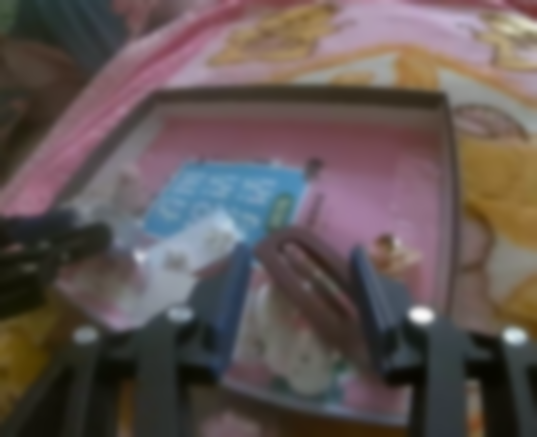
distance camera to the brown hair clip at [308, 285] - 14.8 centimetres.
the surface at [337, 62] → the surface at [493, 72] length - 18.4 centimetres.
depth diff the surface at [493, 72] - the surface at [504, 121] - 4.1 centimetres.
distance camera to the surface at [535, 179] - 18.1 centimetres.
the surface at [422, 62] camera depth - 30.1 centimetres.
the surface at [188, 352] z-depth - 7.5 centimetres.
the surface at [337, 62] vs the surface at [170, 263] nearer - The surface at [170, 263].
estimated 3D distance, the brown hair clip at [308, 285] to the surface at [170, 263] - 9.4 centimetres.
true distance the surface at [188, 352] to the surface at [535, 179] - 25.1 centimetres.
